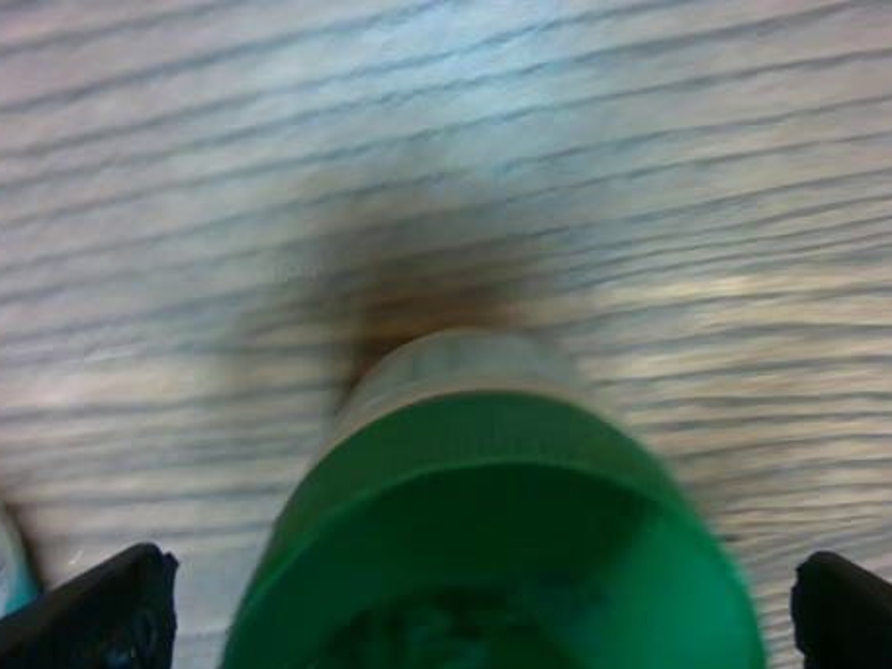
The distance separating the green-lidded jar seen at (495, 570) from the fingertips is 0.028 m.
